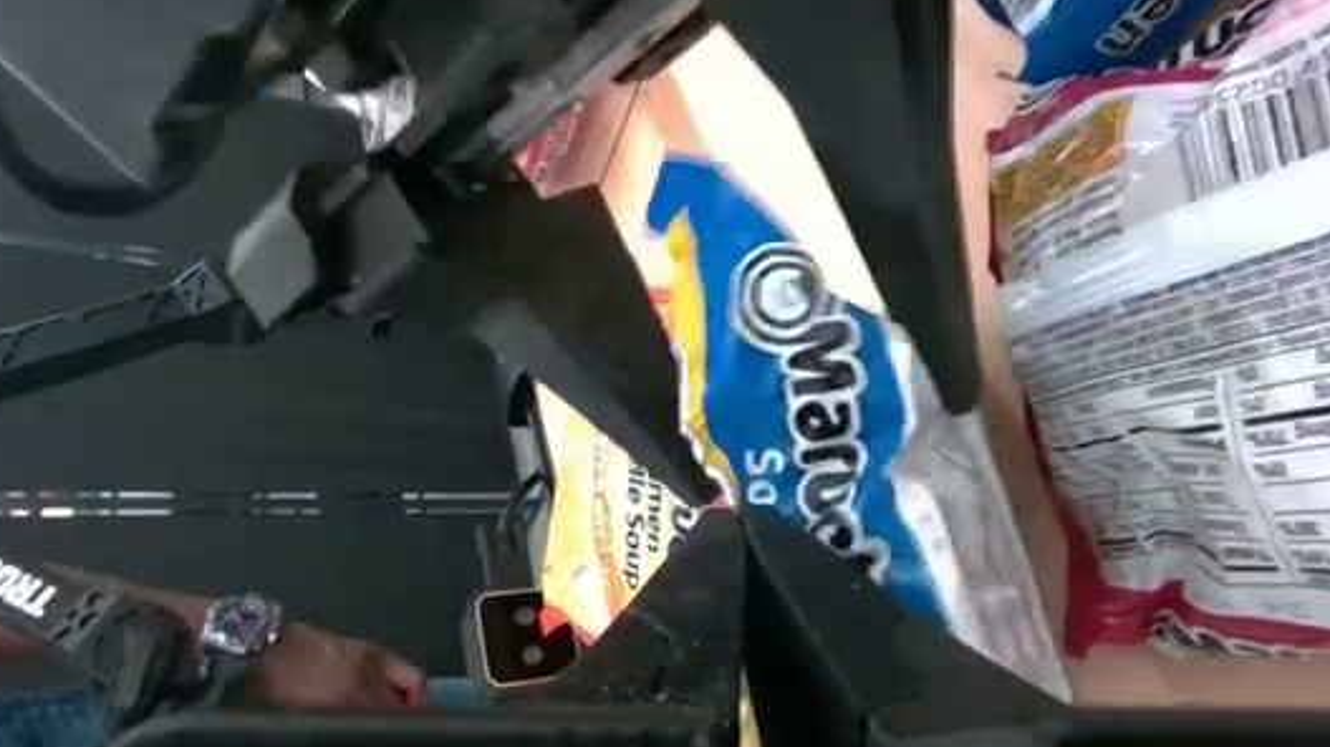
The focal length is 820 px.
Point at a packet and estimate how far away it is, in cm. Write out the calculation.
Pixel: (1222, 203)
Edge pixels: (1224, 59), (1224, 652)
Apparent span = 652 - 59 = 593 px
True span ≈ 8.8 cm
Distance = focal length · true span / apparent span = 820 · 8.8 / 593 = 12.2 cm
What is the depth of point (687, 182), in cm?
12.6
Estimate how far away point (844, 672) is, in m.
0.06
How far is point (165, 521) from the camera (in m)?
2.33
